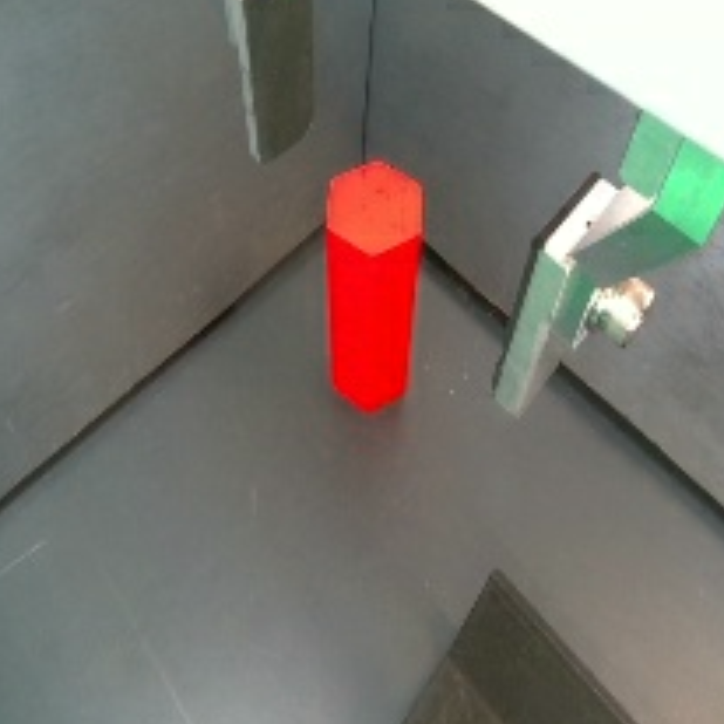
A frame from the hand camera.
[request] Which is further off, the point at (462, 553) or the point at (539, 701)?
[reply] point at (462, 553)
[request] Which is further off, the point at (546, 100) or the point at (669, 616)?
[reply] point at (546, 100)
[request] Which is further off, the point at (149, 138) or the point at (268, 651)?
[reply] point at (149, 138)
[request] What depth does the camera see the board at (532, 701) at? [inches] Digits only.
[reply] 9.5
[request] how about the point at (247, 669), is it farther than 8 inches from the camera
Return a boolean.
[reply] true
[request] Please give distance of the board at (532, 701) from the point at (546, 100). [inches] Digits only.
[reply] 10.1
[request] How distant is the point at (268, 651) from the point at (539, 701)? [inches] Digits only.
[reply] 4.9
